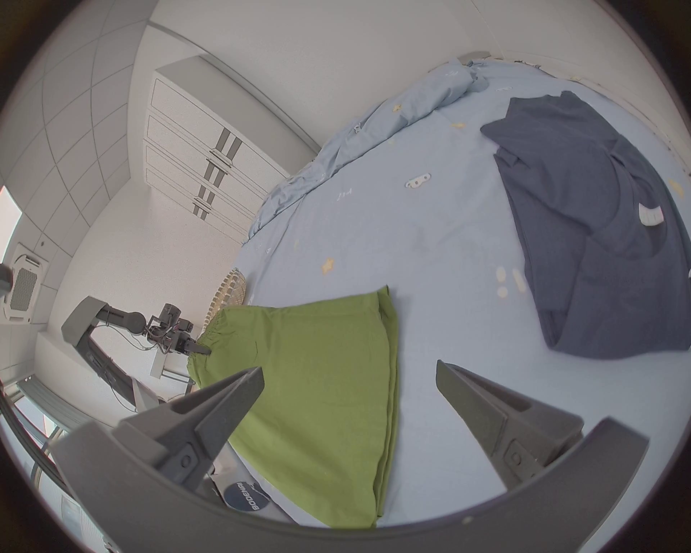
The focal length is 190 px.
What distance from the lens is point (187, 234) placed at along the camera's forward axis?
2.089m

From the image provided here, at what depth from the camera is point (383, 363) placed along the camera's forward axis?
188 mm

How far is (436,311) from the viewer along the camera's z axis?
0.183 meters

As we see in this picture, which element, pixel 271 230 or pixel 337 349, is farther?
pixel 271 230

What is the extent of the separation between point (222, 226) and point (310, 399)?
2.577m

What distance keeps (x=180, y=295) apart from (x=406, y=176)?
135.70 inches

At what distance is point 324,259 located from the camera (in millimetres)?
388

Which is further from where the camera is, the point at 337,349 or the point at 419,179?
the point at 419,179

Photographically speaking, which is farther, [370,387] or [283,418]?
[283,418]

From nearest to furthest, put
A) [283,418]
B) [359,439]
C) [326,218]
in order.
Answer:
[359,439] < [283,418] < [326,218]

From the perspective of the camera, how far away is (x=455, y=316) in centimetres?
16.7

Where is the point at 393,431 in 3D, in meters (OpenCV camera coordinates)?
(0.047, 0.146, 0.143)

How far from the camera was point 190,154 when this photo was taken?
3.880ft

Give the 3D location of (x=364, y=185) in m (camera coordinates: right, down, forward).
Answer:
(0.051, -0.231, 0.438)

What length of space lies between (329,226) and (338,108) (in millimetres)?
1466

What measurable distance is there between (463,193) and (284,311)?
1.208ft

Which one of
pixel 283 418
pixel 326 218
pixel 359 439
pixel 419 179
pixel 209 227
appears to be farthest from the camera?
pixel 209 227

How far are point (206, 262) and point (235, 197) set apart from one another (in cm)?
133.0

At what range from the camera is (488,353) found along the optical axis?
13.0cm

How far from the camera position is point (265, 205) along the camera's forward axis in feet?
3.541

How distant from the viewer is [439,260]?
208mm

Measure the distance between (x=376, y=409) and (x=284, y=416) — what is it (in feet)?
0.481

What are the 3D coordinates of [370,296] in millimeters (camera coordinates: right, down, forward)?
(34, 26, 245)
